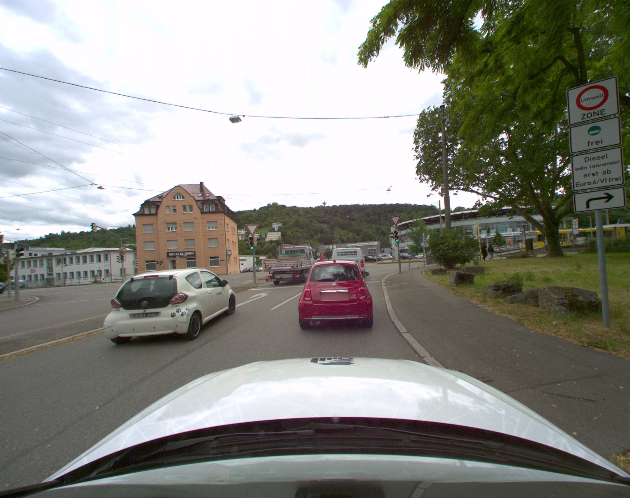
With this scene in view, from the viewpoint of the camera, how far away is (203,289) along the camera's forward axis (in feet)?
20.2

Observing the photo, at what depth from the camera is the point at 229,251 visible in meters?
53.4

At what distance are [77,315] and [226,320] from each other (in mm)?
6626

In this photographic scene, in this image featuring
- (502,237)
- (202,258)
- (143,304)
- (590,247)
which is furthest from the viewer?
(502,237)

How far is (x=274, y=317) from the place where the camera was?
23.0ft

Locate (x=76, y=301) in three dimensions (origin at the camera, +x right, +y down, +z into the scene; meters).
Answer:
(-12.64, 2.78, 14.54)

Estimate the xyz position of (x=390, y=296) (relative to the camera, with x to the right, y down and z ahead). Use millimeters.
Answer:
(2594, 1620, 8782)

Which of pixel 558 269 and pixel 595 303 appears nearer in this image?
pixel 595 303

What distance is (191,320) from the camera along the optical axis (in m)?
5.32

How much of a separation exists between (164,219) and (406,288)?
50.4 meters

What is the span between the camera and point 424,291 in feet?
29.4

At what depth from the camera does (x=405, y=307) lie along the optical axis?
694cm

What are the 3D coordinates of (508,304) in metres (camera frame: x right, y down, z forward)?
(4.67, 1.33, 6.04)

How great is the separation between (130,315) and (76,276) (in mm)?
73789

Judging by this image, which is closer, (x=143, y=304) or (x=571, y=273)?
(x=143, y=304)

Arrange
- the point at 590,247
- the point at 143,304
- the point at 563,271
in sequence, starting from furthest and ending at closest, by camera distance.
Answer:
the point at 590,247, the point at 563,271, the point at 143,304

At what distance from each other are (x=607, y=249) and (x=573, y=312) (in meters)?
30.5

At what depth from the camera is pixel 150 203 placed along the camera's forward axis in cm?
4980

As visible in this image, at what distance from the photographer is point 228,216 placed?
5495 centimetres

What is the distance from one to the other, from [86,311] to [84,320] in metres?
2.58

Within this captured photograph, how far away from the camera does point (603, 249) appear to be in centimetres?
2410

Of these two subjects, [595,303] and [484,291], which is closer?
[595,303]

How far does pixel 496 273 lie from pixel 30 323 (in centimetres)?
1821
